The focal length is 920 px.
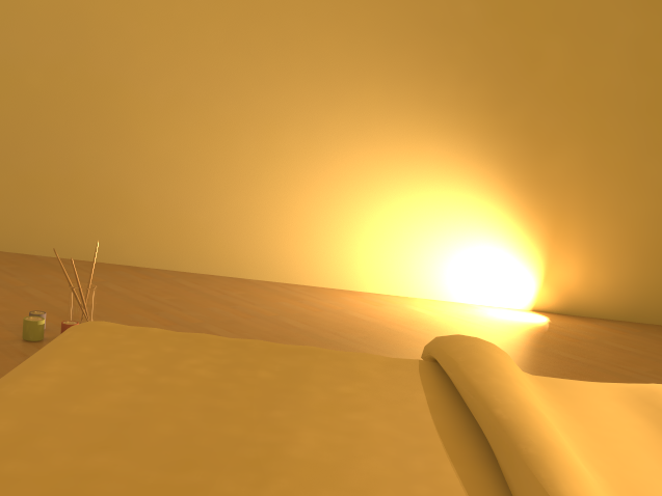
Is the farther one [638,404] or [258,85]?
[258,85]

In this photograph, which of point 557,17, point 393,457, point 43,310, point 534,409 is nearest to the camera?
point 393,457

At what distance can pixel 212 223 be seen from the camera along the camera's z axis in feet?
15.2

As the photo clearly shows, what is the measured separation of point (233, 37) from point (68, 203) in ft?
3.92

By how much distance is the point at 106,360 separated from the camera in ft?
5.11

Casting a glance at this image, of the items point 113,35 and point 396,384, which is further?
point 113,35

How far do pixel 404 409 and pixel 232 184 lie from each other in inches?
127

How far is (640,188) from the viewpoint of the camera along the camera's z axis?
4523 millimetres

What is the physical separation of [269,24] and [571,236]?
1791mm

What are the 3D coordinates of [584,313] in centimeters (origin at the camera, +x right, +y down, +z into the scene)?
(124, 32, 462)

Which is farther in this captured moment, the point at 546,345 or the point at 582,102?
the point at 582,102

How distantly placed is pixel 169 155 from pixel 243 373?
316cm

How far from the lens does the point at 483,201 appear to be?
456 cm

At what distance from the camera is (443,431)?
140cm

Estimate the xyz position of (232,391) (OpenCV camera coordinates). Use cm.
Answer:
(-16, 23, 146)

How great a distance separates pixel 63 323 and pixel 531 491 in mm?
2403

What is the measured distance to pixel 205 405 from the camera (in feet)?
4.56

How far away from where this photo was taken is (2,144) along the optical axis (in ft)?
15.1

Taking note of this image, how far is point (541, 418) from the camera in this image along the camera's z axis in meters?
1.32

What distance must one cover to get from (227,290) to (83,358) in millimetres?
2780

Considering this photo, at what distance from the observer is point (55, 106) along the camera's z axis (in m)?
4.57

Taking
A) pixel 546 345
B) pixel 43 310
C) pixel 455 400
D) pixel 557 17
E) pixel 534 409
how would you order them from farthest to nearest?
1. pixel 557 17
2. pixel 546 345
3. pixel 43 310
4. pixel 455 400
5. pixel 534 409

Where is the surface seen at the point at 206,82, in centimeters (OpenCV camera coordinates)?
(-62, -82, 453)
